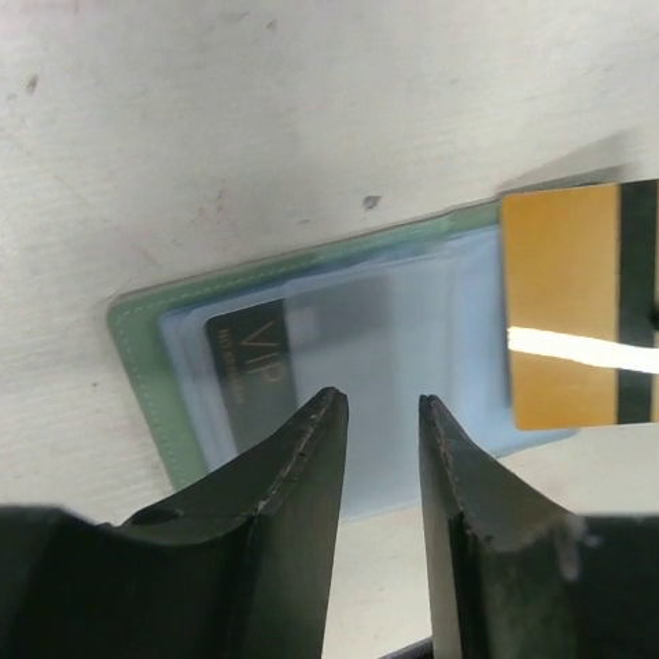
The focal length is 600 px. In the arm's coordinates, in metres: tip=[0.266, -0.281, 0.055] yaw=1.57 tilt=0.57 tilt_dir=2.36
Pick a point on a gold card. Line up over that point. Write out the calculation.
Gold card: at (591, 236)
Where the gripper would land: (327, 329)
Gap right in the picture ≈ 0.082 m
Gap up in the picture ≈ 0.025 m
Picture right, in the arm's axes = (cos(yaw), sin(yaw)) = (cos(1.57), sin(1.57)) = (0.001, 1.000)
Picture up, in the arm's axes = (-sin(yaw), cos(yaw)) = (-1.000, 0.001)
Move = gap right × picture right + gap up × picture up = 0.082 × (0.001, 1.000) + 0.025 × (-1.000, 0.001) = (-0.025, 0.082) m
Target = tip + move = (0.266, -0.281) + (-0.025, 0.082) = (0.241, -0.199) m
Length of the move = √((-0.025)² + 0.082²) = 0.086 m
Lined up already (within 0.02 m)? 0.086 ≥ 0.02, so no
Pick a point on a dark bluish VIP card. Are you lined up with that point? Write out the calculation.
Dark bluish VIP card: at (247, 337)
Where the gripper would land: (327, 329)
Gap right in the picture ≈ -0.025 m
Gap up in the picture ≈ 0.003 m
Picture right, in the arm's axes = (cos(yaw), sin(yaw)) = (cos(1.57), sin(1.57)) = (0.001, 1.000)
Picture up, in the arm's axes = (-sin(yaw), cos(yaw)) = (-1.000, 0.001)
Move = gap right × picture right + gap up × picture up = -0.025 × (0.001, 1.000) + 0.003 × (-1.000, 0.001) = (-0.003, -0.025) m
Target = tip + move = (0.266, -0.281) + (-0.003, -0.025) = (0.263, -0.306) m
Length of the move = √((-0.003)² + (-0.025)²) = 0.025 m
Lined up (within 0.02 m)? 0.025 ≥ 0.02, so no
